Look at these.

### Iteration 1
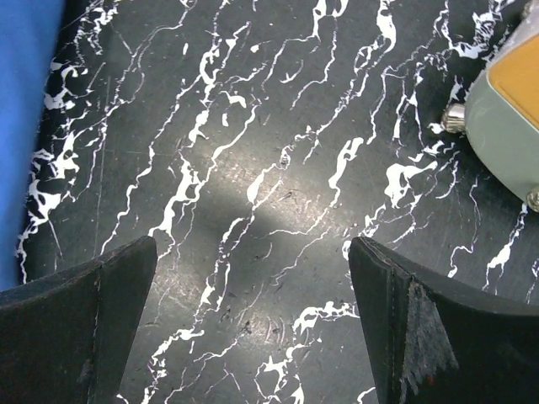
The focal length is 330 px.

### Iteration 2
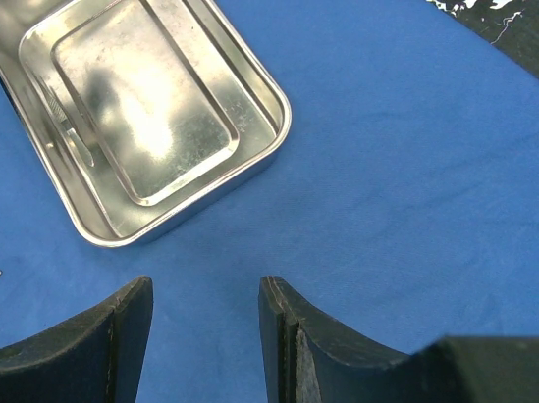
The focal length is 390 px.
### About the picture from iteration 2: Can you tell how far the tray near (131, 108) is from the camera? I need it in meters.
~0.306 m.

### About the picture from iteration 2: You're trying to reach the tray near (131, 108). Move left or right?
Left.

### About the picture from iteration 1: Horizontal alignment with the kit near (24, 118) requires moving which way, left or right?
Left.

